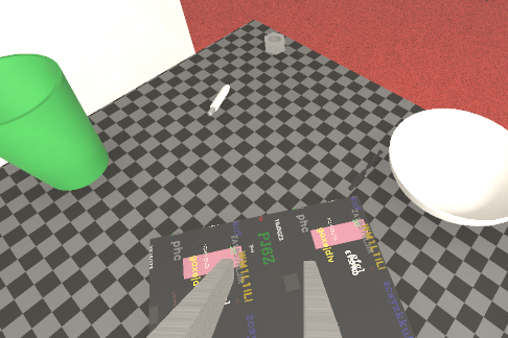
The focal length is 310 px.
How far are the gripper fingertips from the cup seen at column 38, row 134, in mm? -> 207mm
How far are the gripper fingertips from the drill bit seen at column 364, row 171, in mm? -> 175mm
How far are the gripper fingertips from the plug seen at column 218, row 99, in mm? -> 249mm
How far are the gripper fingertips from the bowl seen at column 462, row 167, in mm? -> 241mm
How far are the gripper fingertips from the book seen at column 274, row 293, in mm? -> 83mm
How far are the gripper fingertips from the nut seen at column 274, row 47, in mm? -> 328mm
